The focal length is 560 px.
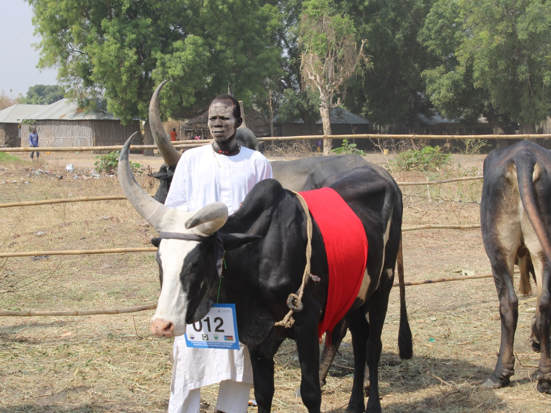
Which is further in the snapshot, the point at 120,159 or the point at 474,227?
the point at 474,227

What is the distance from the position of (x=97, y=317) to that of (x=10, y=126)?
103 feet

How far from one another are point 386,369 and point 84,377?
7.09 ft

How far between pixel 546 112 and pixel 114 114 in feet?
67.4

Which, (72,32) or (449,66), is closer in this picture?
(72,32)

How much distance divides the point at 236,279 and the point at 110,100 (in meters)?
25.9

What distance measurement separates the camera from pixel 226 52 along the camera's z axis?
26691mm

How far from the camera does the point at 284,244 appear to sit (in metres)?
2.69

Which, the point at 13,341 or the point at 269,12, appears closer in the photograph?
the point at 13,341

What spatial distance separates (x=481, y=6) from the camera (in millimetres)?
25949

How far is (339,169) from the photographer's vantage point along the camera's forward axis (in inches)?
189

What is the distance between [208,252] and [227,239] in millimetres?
101

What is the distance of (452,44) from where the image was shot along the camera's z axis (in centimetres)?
3087

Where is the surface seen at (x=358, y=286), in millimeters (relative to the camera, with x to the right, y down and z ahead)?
(459, 443, 3094)

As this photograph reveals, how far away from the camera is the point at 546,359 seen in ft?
11.8

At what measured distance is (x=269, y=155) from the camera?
1950cm

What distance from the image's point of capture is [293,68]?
35.7 meters

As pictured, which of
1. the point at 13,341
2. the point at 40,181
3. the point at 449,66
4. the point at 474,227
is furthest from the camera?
the point at 449,66

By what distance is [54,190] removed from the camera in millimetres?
13347

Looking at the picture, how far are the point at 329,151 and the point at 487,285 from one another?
36.8ft

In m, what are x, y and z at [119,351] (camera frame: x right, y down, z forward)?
(-1.23, 1.13, 4.40)

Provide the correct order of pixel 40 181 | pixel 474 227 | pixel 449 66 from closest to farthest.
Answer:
pixel 474 227, pixel 40 181, pixel 449 66

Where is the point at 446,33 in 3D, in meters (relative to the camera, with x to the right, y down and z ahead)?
(9.34, -9.46, 30.39)
